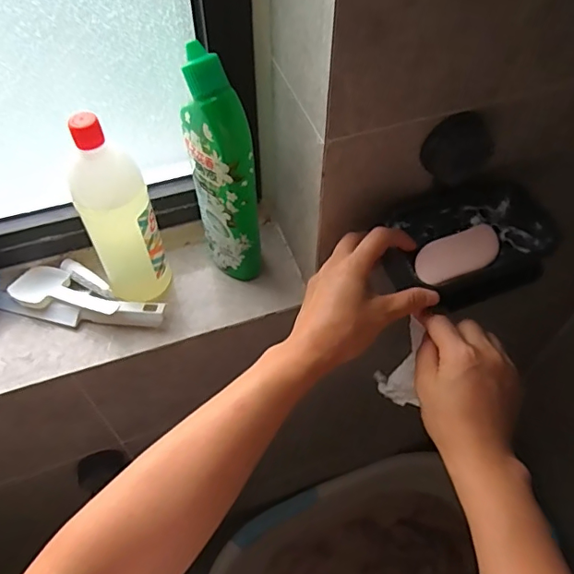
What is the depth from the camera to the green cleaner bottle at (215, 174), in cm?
48.1
